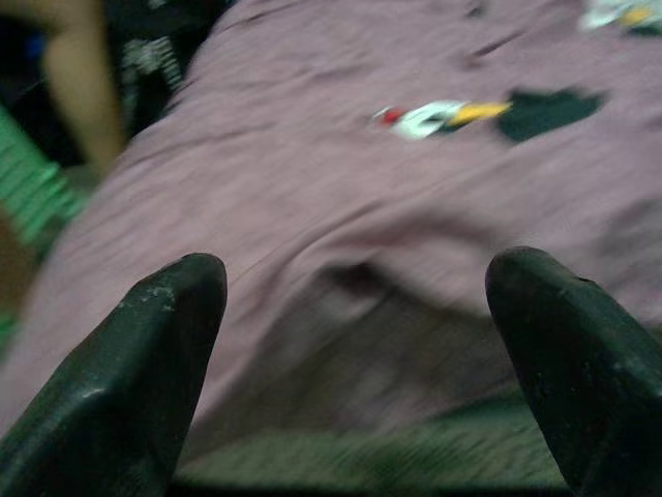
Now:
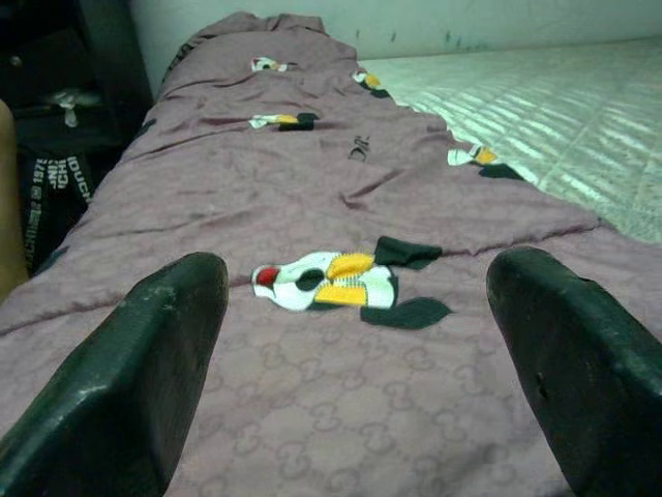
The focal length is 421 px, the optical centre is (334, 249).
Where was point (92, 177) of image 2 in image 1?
[184, 57]
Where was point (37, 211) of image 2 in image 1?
[134, 93]
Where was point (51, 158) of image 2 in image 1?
[145, 38]
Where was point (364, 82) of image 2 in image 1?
out of view
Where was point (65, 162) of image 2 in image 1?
[158, 42]
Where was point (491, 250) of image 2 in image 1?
[648, 102]
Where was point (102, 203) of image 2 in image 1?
[206, 65]
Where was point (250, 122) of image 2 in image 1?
out of view
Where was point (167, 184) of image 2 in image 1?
[268, 47]
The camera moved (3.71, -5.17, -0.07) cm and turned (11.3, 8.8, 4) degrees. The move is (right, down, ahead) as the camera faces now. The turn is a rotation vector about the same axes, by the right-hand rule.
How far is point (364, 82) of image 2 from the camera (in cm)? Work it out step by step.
In image 1: out of view, so can't triangulate
Estimated depth ~ 87.9 cm
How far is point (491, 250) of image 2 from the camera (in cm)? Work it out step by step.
In image 1: (648, 102)
Lens distortion: small
Corrected for the turn = (648, 102) rotated by (-11.3, -8.8, -4) degrees = (539, 183)
Disparity in y = 183 - 250 = -67 px
Pixels from centre = 183 - 249 = -66 px
Depth = (focal length * move down - pixels from centre * move ahead) / disparity = (421 * (-5.17) - (-66) * (-0.07)) / (-67) = (-2176.57 - 4.62) / (-67) = -2181.19 / (-67) = 32.6 cm
